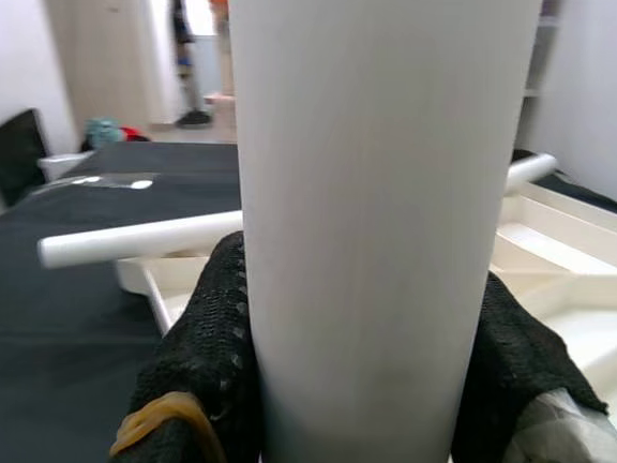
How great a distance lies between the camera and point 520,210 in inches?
18.22

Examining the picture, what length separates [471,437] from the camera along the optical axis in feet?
0.207

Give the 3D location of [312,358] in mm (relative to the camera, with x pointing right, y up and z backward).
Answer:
(1, -16, -56)

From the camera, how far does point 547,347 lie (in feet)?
0.202

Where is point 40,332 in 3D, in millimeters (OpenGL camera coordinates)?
(-176, -66, -282)

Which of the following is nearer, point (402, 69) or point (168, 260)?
point (402, 69)

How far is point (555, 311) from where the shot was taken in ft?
1.043

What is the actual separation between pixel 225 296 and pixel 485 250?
3.8 centimetres

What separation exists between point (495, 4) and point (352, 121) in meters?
0.021

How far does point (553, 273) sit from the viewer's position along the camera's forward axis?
0.332 m

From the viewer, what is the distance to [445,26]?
2.03 inches

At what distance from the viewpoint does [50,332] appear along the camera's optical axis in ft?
0.929

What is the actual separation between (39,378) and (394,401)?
0.262 metres

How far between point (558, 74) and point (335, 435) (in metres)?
0.865

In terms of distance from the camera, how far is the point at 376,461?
0.198ft

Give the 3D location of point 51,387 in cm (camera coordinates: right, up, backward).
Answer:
(-14.6, -8.9, -24.5)

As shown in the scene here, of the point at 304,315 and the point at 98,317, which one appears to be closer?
the point at 304,315

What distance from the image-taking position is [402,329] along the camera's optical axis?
54mm

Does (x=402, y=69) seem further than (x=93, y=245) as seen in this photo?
No
